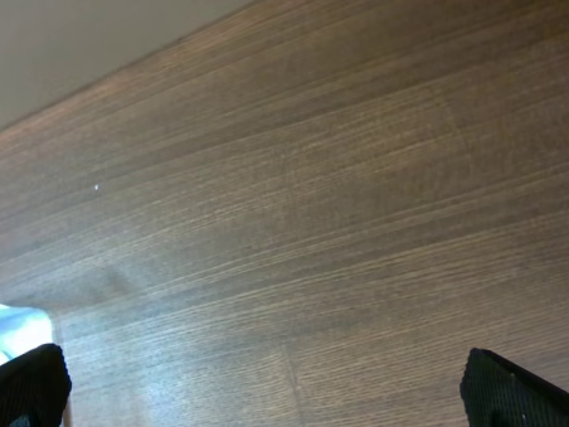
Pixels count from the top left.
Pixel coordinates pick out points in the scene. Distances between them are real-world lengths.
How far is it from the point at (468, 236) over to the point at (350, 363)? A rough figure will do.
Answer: It's about 12 centimeters.
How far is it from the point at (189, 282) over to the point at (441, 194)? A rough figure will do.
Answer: It's about 20 centimeters.
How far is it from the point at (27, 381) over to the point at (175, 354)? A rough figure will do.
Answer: It's about 26 centimeters.
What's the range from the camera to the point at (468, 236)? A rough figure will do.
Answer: 29 centimeters, roughly.
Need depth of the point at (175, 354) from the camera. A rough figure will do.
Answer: Its depth is about 32 centimeters.
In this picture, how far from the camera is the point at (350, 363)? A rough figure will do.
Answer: It's about 29 centimeters away.
